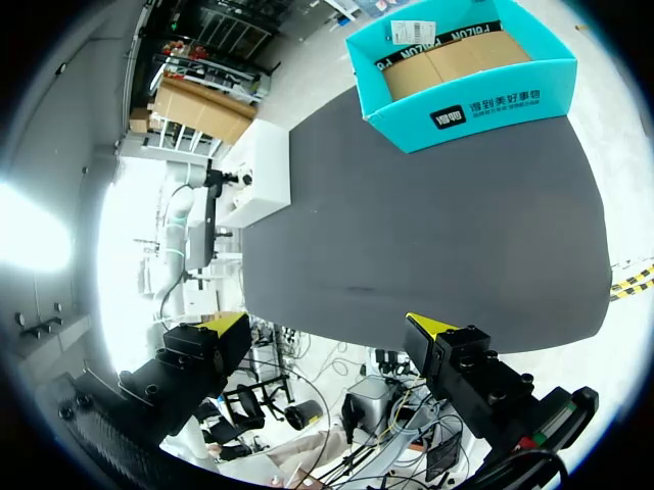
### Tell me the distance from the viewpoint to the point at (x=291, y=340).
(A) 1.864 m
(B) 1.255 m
A

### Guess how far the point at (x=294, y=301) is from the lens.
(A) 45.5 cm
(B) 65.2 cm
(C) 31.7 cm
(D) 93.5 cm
B

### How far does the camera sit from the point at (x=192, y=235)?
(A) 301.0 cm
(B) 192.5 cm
B

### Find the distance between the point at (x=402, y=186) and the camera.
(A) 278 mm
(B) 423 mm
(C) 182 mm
B

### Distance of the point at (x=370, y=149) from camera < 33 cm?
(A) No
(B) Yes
A

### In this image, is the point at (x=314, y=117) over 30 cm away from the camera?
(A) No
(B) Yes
B

